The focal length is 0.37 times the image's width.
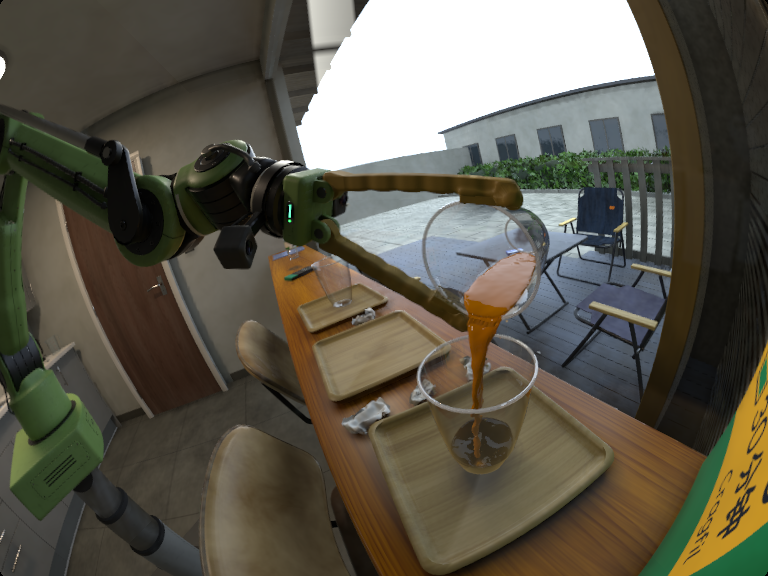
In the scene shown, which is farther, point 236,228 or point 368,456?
point 368,456

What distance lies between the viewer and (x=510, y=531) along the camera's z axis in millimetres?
153

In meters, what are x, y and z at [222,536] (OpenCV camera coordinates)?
(-0.208, 0.319, 0.229)

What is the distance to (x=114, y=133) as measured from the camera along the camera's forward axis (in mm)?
1319

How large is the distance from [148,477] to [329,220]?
221.9cm

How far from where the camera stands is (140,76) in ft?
3.572

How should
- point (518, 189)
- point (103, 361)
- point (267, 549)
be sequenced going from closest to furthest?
point (518, 189) → point (267, 549) → point (103, 361)

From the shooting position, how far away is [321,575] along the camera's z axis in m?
0.259

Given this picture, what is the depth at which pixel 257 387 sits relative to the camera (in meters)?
2.042

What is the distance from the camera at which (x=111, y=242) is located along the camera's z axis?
1456mm

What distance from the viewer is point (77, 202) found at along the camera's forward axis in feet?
0.626

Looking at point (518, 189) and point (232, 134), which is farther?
point (232, 134)

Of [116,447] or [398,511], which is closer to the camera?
[398,511]

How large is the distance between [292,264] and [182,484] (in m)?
1.525

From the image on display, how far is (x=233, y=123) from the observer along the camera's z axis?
1.757m

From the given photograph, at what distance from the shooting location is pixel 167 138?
1.556 m

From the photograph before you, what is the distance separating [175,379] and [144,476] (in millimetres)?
887

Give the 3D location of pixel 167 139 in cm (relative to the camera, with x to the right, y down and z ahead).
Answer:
(-165.9, -113.8, 155.9)

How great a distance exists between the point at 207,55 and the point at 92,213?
7.027 ft

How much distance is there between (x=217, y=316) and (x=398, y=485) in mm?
2264

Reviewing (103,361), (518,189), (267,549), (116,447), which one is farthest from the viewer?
(103,361)

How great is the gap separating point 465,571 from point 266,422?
183.0 centimetres

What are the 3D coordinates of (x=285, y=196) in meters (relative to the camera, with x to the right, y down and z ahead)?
(-0.077, -0.071, 0.207)
